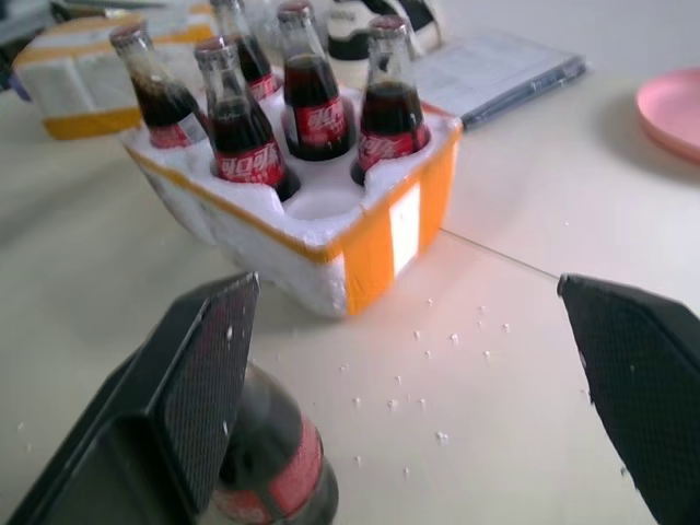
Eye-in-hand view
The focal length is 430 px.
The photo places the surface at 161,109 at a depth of 34.2cm.
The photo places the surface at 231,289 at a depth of 8.4cm.
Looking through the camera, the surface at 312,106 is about 34.1cm away.
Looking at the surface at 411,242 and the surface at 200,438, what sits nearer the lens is the surface at 200,438.
